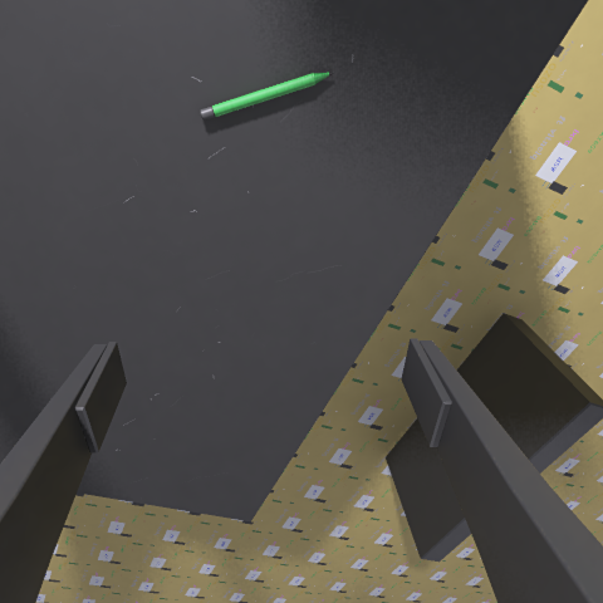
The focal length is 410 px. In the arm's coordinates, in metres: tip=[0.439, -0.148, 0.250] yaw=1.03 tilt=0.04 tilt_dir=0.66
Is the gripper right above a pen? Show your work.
Pen: pixel (263, 94)
Spot straight below the gripper: (249, 157)
Gap right in the picture ~ 0.011 m
Gap up in the picture ~ 0.049 m
Picture right, in the arm's axes = (cos(yaw), sin(yaw)) = (cos(1.03), sin(1.03)) = (0.515, 0.857)
Picture up, in the arm's axes = (-sin(yaw), cos(yaw)) = (-0.857, 0.515)
Move = gap right * picture right + gap up * picture up = 0.011 * (0.515, 0.857) + 0.049 * (-0.857, 0.515) = (-0.036, 0.035) m
New position = tip + move = (0.439, -0.148) + (-0.036, 0.035) = (0.403, -0.113) m
Distance to move = sqrt((-0.036)**2 + 0.035**2) = 0.050 m
Lined up (within 0.02 m)? 0.050 >= 0.02, so no
